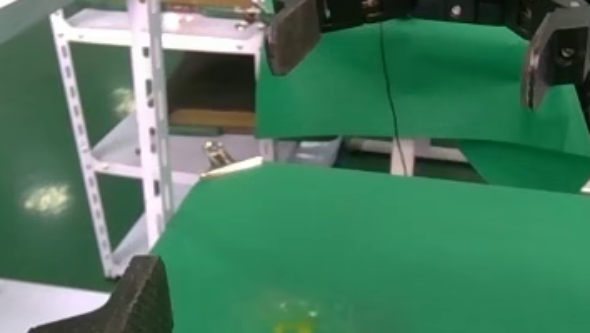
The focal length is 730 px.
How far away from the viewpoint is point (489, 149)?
1.371 m

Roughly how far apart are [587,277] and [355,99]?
751 millimetres

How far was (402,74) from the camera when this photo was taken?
4.318ft

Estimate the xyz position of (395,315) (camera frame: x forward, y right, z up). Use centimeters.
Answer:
(59.8, 8.5, -12.6)

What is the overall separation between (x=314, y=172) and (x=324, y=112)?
1.822 ft

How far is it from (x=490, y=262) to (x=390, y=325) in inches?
5.32

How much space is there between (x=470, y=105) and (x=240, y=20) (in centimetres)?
47.9

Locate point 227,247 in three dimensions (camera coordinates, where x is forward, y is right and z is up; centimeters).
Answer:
(68.0, -6.2, -7.7)

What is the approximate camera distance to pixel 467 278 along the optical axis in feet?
2.103

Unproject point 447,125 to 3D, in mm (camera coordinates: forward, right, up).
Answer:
(1357, 287, 75)

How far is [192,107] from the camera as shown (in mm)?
1795

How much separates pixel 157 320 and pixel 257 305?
0.470 m

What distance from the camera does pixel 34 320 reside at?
2.484 ft

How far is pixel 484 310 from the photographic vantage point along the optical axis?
0.601 meters

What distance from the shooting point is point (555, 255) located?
673 mm

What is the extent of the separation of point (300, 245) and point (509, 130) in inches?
30.96

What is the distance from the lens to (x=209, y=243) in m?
0.687

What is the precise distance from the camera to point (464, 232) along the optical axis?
70.7 cm
